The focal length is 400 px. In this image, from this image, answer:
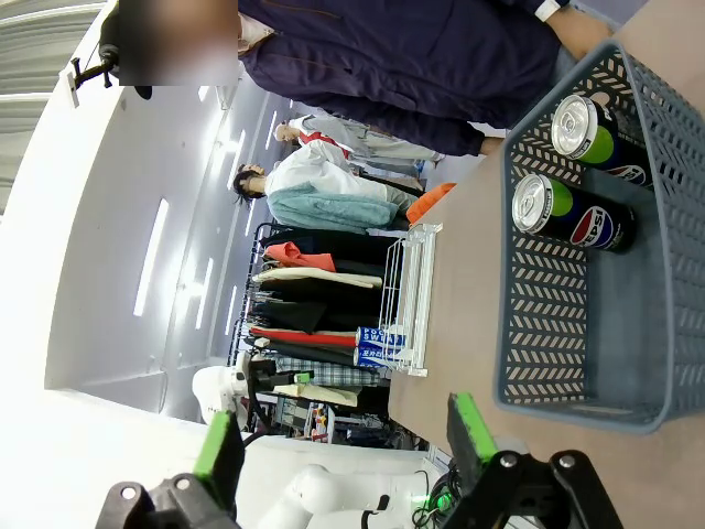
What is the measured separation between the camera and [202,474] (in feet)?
0.34
